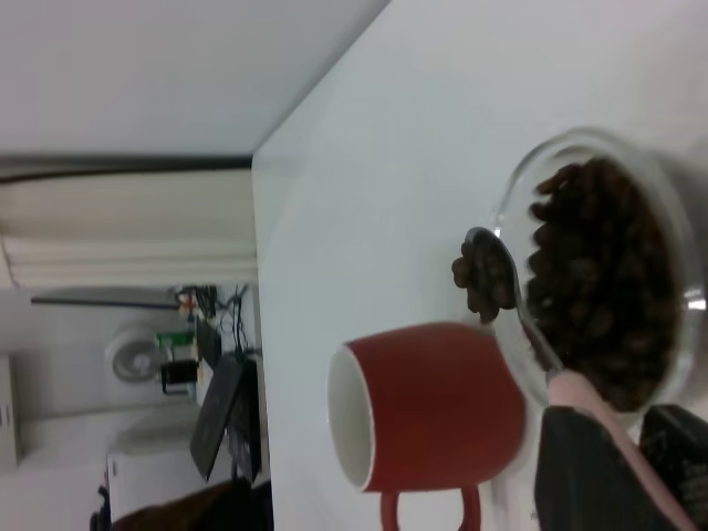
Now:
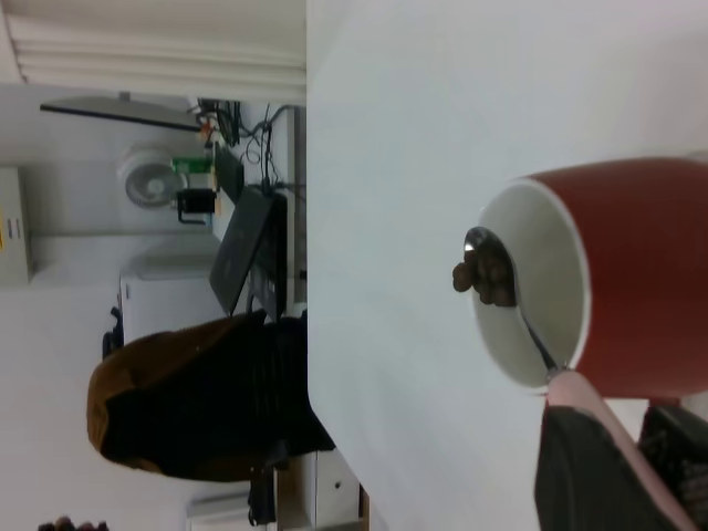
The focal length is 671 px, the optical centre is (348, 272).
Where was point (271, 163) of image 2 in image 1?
[242, 331]
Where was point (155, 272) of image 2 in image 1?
[141, 447]
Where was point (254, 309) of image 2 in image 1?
[239, 475]
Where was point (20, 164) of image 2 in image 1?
[12, 353]
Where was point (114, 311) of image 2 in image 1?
[101, 490]
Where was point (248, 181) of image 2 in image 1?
[224, 349]
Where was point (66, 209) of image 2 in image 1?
[55, 391]
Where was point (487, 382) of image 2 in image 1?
hidden
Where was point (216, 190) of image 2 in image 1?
[198, 360]
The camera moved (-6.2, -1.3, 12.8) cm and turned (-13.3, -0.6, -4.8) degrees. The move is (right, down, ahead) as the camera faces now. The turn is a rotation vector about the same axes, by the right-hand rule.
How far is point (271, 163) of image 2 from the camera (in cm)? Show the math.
In image 1: (242, 331)
Lens distortion: small
Corrected for the turn = (242, 331) rotated by (13.3, 0.6, 4.8) degrees = (250, 166)
Shift in x = 250 - 271 = -21 px
Pixels from centre = 250 - 348 = -98 px
Depth = (focal length · move right - pixels from centre · move ahead) / shift = (671 · (-6.2) - (-98) · 12.8) / (-21) = (-4160.2 - (-1254.4)) / (-21) = -2905.8 / (-21) = 138.4 cm
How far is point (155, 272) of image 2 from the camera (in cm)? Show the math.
In image 1: (141, 447)
Lens distortion: small
Corrected for the turn = (141, 447) rotated by (13.3, 0.6, 4.8) degrees = (148, 270)
Shift in x = 148 - 155 = -7 px, too small to triangulate
Depth ≈ 270.3 cm
